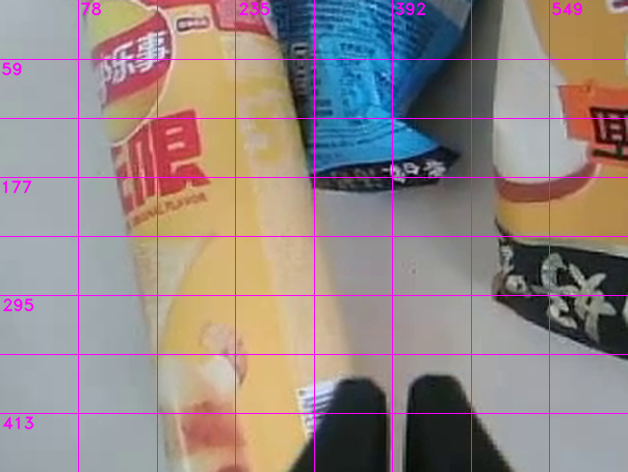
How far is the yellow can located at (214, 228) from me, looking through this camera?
0.309 meters
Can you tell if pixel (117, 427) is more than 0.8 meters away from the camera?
no
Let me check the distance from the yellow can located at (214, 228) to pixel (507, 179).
0.097 meters
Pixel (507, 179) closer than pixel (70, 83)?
yes
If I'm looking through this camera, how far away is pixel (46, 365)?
0.516 meters
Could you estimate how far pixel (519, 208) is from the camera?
0.263 meters
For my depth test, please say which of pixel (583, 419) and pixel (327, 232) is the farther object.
pixel (327, 232)
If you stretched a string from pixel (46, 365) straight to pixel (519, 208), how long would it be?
0.325 meters
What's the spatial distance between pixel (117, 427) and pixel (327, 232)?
0.148 meters
